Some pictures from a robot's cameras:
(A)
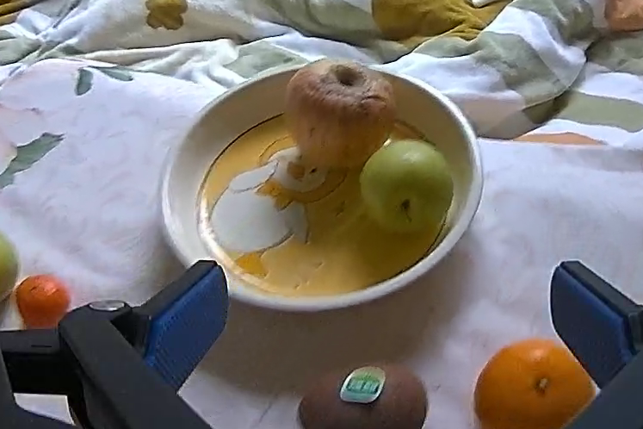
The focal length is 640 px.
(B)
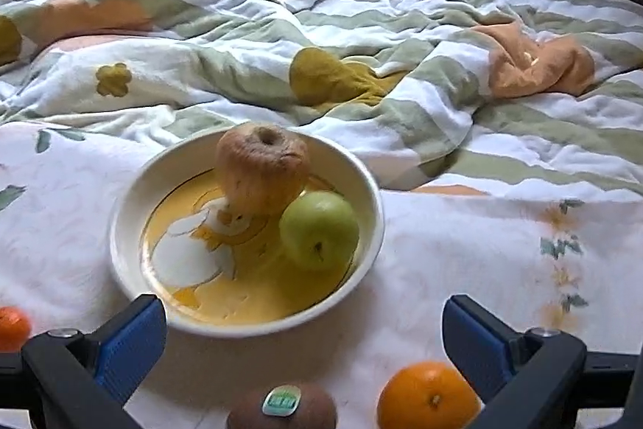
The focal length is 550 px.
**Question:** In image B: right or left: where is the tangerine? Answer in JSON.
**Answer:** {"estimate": "right"}

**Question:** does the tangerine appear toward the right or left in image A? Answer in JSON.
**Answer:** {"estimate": "right"}

